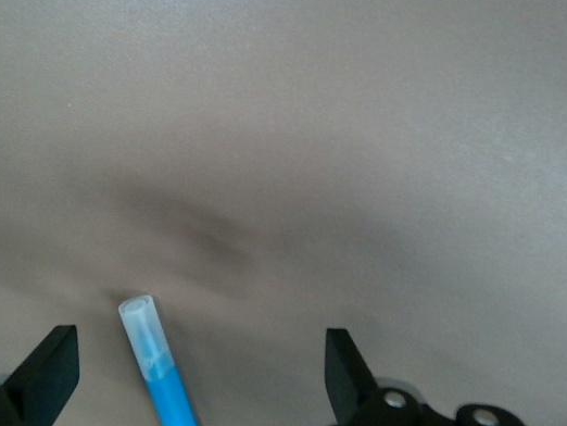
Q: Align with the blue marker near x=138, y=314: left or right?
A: Left.
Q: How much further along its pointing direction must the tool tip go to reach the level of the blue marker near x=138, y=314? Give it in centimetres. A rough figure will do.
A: 2 centimetres.
